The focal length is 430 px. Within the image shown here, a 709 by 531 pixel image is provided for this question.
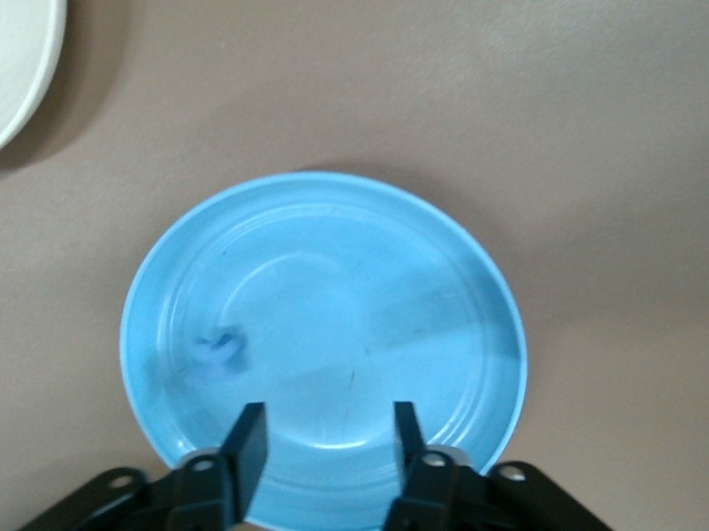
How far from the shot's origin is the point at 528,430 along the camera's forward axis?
0.244 meters

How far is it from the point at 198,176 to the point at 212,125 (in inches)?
1.01

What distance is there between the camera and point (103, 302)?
0.235m

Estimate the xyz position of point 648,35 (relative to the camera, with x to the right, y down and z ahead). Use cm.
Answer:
(12.6, -10.0, 18.4)

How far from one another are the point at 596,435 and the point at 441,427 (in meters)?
0.092

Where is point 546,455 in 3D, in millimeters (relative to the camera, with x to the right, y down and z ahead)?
(111, 110, 248)

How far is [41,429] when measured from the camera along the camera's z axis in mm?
262

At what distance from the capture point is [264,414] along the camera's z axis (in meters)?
0.153

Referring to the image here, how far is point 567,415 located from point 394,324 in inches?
4.52

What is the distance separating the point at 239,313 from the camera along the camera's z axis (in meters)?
0.222

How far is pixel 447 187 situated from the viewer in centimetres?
20.8

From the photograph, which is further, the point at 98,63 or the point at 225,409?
the point at 225,409

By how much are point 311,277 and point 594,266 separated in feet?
0.466

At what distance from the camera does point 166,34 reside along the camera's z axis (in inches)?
7.66

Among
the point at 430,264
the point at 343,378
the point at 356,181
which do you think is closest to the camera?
the point at 356,181

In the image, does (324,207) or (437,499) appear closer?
(437,499)

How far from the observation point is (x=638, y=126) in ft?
0.639

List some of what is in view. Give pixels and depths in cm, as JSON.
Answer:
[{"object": "round matte blue plate", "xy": [334, 278], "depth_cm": 21.5}]
